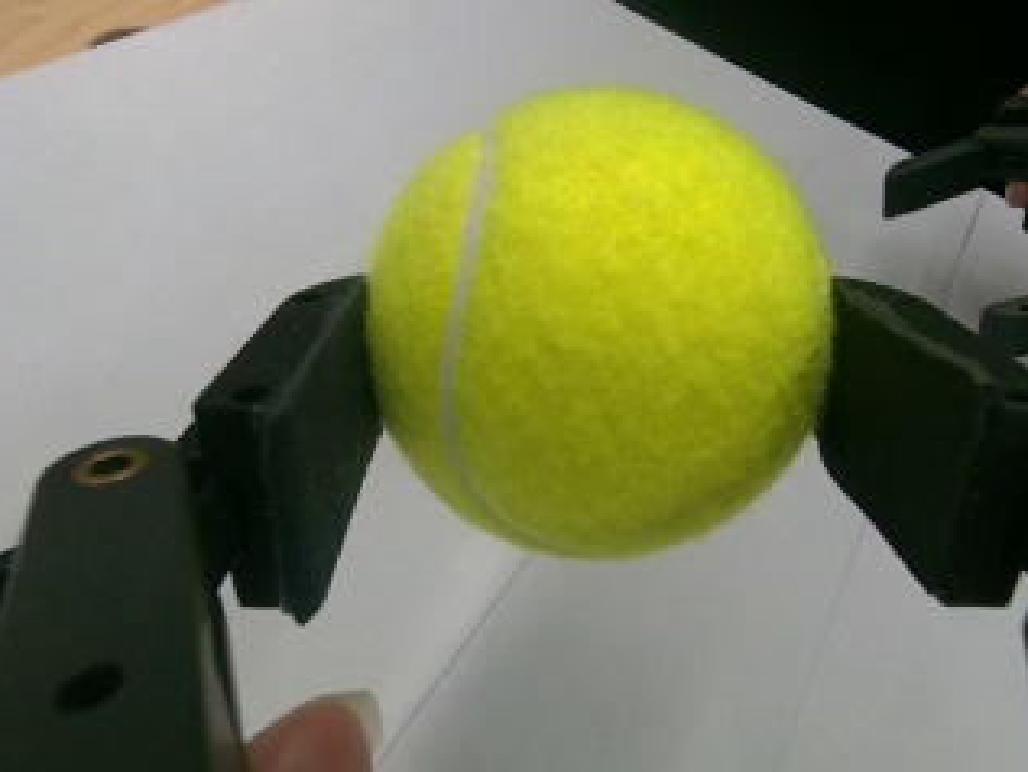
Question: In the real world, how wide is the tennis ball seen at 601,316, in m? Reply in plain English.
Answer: The span of the tennis ball seen at 601,316 from edge to edge is 0.064 meters.

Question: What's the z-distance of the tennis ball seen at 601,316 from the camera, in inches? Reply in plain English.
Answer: The tennis ball seen at 601,316 appears at a camera distance of 3.3 inches.

